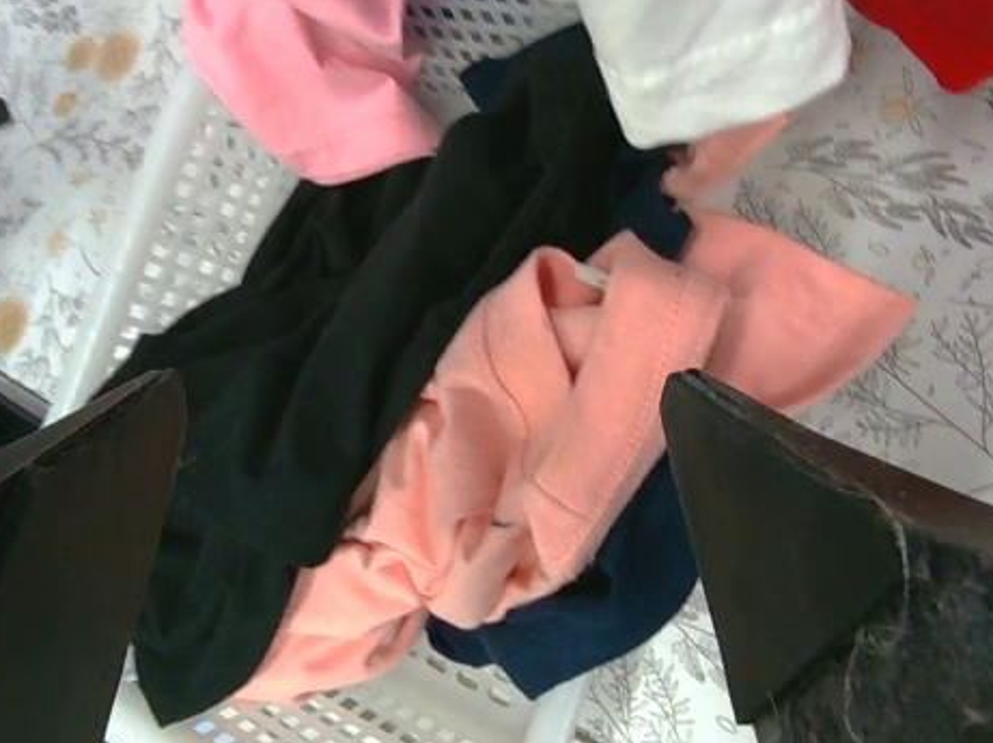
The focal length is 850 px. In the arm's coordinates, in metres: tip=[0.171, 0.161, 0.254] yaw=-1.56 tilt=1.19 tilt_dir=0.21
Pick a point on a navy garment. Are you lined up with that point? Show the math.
Navy garment: pixel (614, 578)
Spot straight below the gripper: (570, 425)
Offset right in the image ~ 0.004 m
Offset up in the image ~ -0.039 m
Image right, in the arm's axes = (cos(yaw), sin(yaw)) = (cos(-1.56), sin(-1.56)) = (0.011, -1.000)
Image up, in the arm's axes = (-sin(yaw), cos(yaw)) = (1.000, 0.011)
Move = offset right * image right + offset up * image up = 0.004 * (0.011, -1.000) + (-0.039) * (1.000, 0.011) = (-0.039, -0.004) m
New position = tip + move = (0.171, 0.161) + (-0.039, -0.004) = (0.132, 0.157) m
Distance to move = sqrt((-0.039)**2 + (-0.004)**2) = 0.039 m
Lined up (within 0.02 m)? 0.039 >= 0.02, so no
